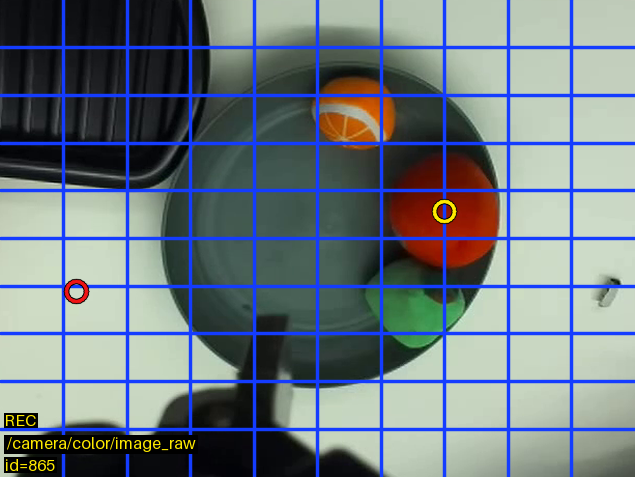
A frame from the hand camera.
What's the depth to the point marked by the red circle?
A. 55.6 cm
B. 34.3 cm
A
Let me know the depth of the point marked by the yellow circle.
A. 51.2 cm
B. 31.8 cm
A
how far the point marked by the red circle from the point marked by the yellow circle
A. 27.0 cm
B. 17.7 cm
A
